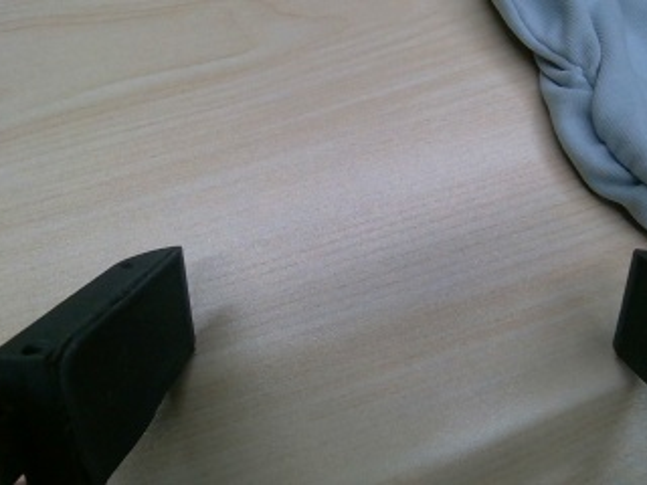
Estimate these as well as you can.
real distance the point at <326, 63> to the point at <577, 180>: 8 cm
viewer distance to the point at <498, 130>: 12 cm
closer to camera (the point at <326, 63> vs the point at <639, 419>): the point at <639, 419>
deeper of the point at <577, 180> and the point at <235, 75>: the point at <235, 75>
